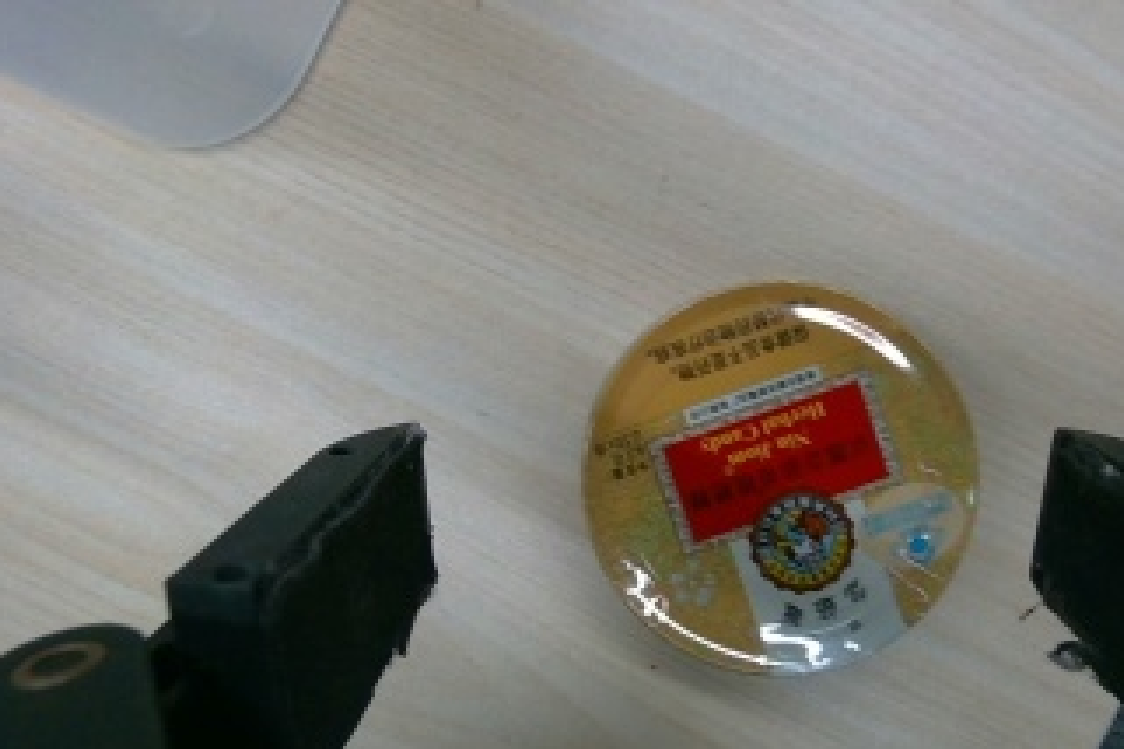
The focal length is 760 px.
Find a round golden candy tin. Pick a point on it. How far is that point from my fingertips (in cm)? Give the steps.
Where the fingertips would meet: pixel (724, 463), depth ≈ 11.2 cm
Round golden candy tin: pixel (782, 470), depth ≈ 13.5 cm
Ahead = object depth - fingertip depth = 13.5 - 11.2 = 2.3 cm
Right of the fingertips ≈ 1.2 cm
Down from the fingertips ≈ 0.3 cm
Total distance = sqrt(ahead^2 + right^2 + down^2) = sqrt(2.3^2 + 1.2^2 + 0.3^2) = 2.6 cm
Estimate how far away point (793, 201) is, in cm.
15.6
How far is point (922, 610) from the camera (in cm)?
13.5
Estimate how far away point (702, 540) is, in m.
0.14
